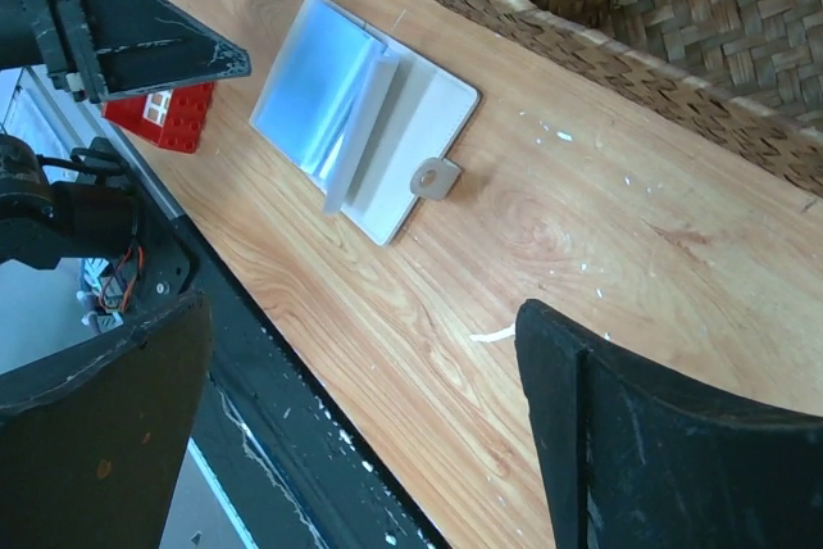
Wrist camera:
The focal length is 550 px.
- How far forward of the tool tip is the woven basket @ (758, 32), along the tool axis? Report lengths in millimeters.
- About 132 mm
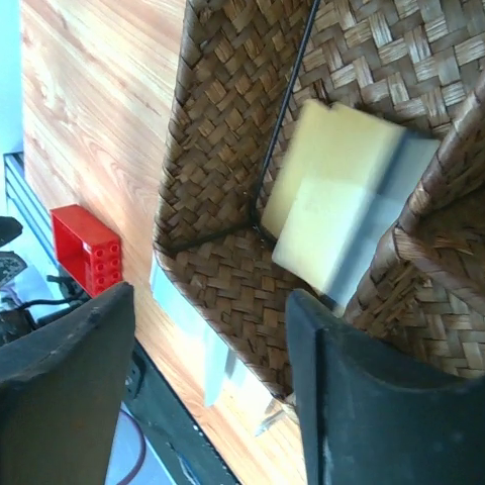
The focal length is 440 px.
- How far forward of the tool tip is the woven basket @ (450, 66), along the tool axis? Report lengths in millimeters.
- About 82 mm
